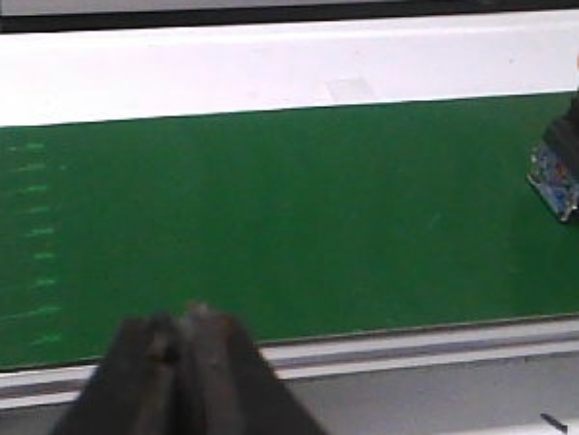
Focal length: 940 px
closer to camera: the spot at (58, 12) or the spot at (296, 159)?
The spot at (296, 159).
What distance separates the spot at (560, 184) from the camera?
Approx. 44 cm.
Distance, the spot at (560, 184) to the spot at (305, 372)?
Approx. 15 cm.
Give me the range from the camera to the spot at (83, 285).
Approx. 38 cm.
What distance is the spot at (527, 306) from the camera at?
Approx. 40 cm.
